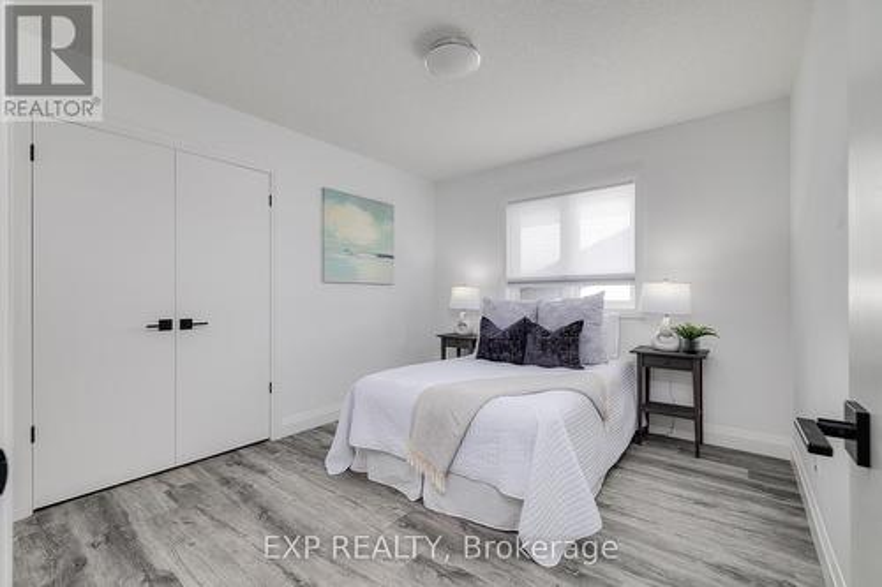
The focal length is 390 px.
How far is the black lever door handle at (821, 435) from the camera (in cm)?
59.8
